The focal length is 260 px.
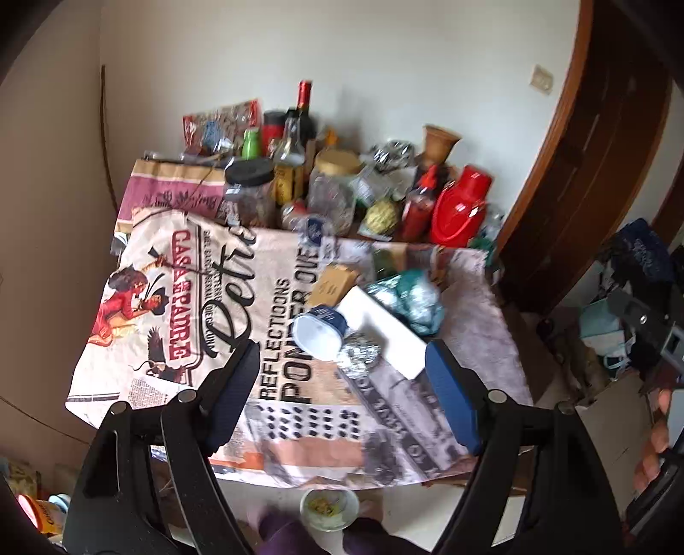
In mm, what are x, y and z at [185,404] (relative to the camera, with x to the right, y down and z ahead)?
(-48, 39, 62)

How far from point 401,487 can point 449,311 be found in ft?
2.674

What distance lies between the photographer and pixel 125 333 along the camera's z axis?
311 mm

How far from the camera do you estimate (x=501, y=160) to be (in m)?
0.701

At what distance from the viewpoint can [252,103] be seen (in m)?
0.581

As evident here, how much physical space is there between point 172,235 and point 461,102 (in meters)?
0.796

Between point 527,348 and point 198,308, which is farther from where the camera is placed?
point 527,348

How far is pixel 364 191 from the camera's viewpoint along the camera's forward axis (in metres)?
0.578

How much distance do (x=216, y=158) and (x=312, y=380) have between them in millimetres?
494

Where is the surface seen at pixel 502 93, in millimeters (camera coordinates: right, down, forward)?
(474, -542, 529)

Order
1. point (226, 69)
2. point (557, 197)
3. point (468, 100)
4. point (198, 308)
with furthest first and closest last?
point (557, 197) > point (468, 100) > point (226, 69) > point (198, 308)

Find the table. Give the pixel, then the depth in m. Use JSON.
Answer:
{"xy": [479, 279], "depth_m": 0.505}

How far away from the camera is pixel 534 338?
741 mm

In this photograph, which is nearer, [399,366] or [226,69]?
[399,366]

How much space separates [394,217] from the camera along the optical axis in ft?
1.716

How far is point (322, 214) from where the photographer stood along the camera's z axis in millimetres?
508

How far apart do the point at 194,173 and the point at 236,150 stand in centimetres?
19.6

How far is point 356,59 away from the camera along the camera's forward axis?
50.8cm
